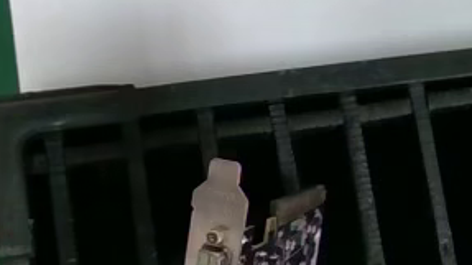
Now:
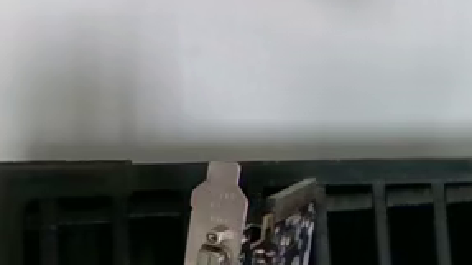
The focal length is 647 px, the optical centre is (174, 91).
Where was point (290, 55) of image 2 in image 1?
out of view
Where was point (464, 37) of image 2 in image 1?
out of view
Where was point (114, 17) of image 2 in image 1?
out of view
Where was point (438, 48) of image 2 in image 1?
out of view
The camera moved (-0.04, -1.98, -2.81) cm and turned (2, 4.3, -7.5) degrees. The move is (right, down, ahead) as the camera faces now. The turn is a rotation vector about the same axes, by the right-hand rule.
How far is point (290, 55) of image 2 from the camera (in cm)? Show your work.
In image 1: out of view, so can't triangulate
Depth by eye: about 52.2 cm
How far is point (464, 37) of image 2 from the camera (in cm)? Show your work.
In image 1: out of view, so can't triangulate
Depth by eye: about 55.4 cm
